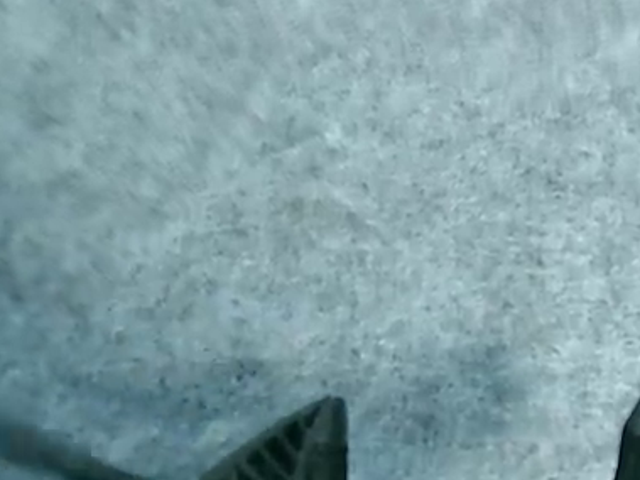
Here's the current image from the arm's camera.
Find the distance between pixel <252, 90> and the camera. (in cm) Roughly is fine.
16 cm.
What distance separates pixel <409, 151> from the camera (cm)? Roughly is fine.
16 cm.
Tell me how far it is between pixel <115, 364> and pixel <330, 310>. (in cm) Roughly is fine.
4 cm.
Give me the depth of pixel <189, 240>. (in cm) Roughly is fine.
15 cm.
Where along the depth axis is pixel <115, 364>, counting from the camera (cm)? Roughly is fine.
14 cm.
